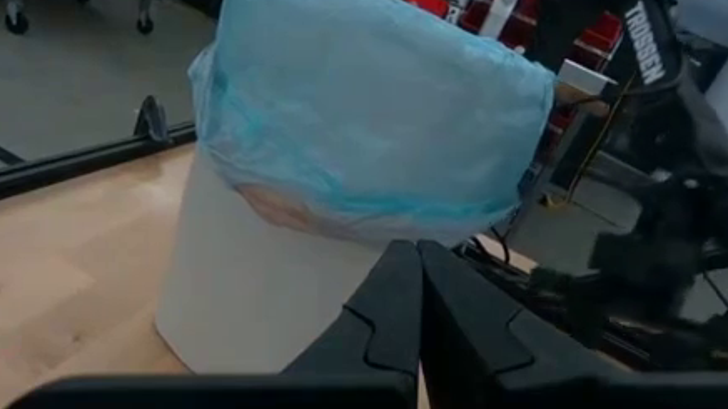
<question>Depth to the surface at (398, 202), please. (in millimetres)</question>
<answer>about 297 mm</answer>
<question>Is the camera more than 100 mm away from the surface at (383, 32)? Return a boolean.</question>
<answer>true</answer>
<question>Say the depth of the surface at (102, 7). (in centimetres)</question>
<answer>about 406.9 cm</answer>
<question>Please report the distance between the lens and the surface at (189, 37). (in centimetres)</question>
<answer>about 434.2 cm</answer>
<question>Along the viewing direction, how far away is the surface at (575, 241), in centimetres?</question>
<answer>about 351.2 cm</answer>
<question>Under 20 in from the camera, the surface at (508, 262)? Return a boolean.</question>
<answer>false</answer>
